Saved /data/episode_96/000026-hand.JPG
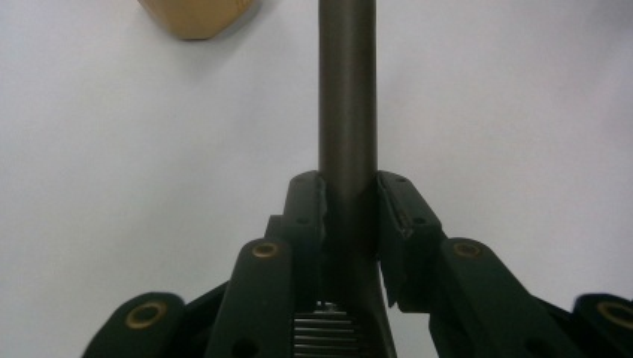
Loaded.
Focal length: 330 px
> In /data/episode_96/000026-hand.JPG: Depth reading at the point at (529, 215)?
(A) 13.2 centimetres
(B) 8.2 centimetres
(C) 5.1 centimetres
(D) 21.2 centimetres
(D)
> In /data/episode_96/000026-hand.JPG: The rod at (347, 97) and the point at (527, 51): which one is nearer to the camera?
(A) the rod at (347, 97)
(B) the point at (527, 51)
(A)
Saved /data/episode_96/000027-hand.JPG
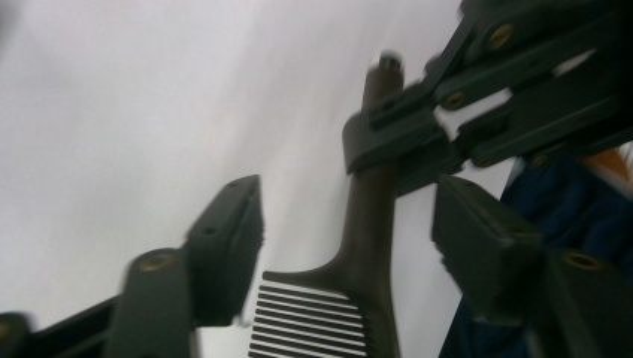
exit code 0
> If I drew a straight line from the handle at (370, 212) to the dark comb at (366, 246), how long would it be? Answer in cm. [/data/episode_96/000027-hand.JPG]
1.3 centimetres
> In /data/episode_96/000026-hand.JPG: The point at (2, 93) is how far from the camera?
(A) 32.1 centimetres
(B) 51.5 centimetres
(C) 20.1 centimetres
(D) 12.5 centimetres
(C)
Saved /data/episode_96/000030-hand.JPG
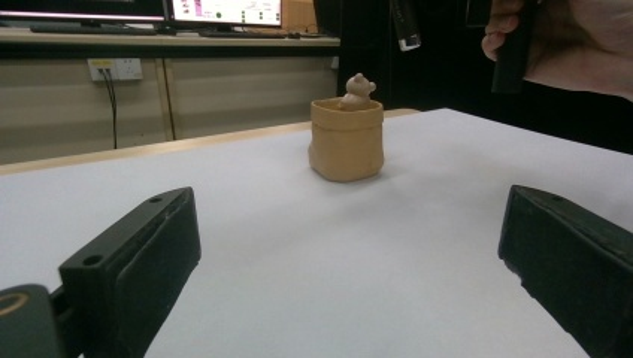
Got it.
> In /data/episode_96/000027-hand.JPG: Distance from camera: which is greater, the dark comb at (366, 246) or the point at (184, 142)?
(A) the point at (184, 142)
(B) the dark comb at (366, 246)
(A)
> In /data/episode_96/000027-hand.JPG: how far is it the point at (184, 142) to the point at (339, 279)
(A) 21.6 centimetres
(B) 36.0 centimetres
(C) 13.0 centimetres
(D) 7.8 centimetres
(C)
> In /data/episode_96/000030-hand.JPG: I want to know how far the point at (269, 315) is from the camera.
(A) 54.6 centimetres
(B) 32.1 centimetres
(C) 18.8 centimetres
(C)
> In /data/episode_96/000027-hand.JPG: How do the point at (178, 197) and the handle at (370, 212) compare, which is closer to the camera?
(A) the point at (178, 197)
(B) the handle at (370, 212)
(B)
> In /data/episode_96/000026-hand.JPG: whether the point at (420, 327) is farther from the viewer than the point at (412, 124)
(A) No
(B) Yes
(A)
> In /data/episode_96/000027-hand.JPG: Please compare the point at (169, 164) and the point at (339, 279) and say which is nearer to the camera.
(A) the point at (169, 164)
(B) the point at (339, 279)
(B)
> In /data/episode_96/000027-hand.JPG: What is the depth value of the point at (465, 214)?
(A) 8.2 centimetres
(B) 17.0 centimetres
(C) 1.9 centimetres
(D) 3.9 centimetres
(A)
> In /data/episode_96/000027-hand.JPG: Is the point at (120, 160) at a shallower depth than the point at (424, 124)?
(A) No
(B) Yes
(A)
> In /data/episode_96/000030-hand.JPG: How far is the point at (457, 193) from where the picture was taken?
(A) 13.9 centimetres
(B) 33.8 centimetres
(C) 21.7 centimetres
(B)
